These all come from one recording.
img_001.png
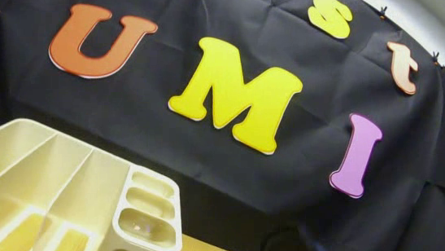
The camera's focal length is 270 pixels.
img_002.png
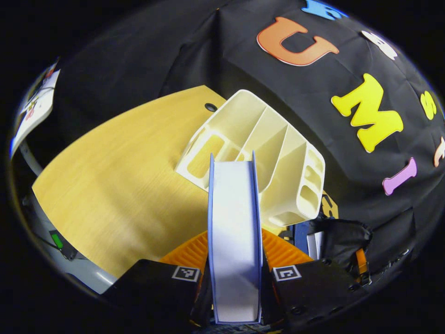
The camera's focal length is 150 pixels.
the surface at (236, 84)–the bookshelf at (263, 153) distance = 390 mm.
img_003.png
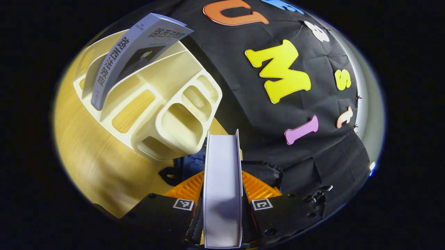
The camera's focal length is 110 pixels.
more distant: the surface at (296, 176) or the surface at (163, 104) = The surface at (296, 176).
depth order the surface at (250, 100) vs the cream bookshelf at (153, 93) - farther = The surface at (250, 100).
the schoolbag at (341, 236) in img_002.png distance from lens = 315 mm.
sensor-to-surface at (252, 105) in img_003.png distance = 558 mm.
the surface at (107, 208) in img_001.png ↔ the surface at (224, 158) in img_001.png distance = 388 mm.
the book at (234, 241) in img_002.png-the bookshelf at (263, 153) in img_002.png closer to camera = The book.
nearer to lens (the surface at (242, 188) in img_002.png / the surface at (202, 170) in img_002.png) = The surface at (242, 188) in img_002.png.
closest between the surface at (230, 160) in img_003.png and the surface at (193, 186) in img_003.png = The surface at (193, 186) in img_003.png.
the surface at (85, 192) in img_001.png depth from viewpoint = 407 mm.
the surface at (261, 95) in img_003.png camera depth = 523 mm.
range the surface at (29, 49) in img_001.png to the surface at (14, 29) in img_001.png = 121 mm.
